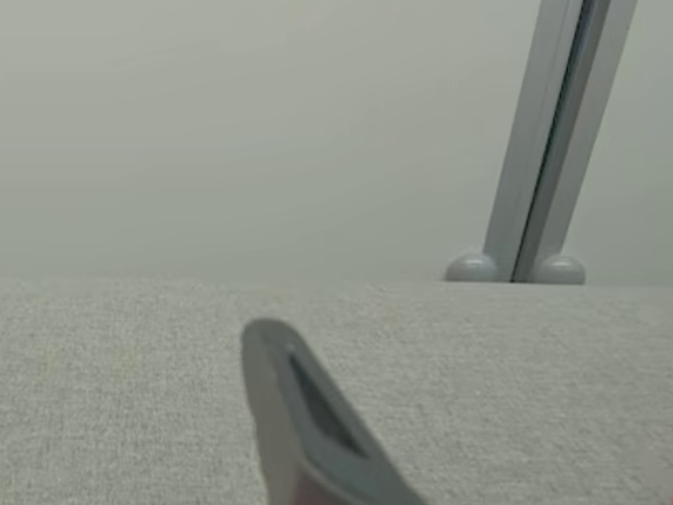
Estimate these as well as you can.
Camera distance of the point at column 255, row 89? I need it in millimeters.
628 mm or so.
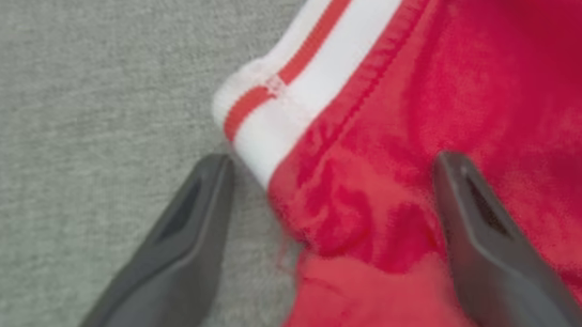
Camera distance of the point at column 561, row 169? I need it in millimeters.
93 mm or so.
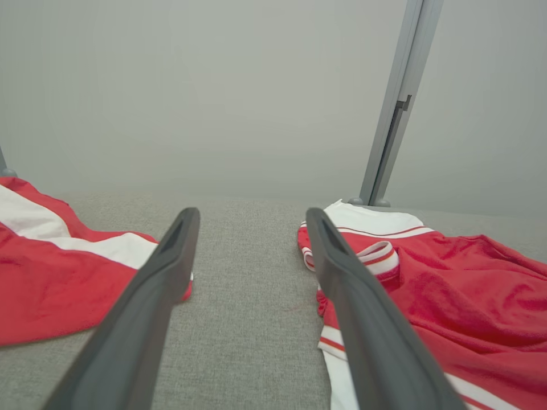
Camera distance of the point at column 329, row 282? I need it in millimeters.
83 mm or so.
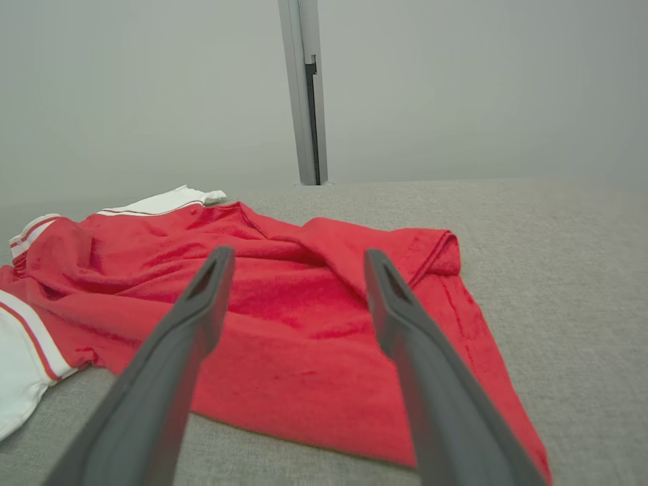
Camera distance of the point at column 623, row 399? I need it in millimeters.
177 mm or so.
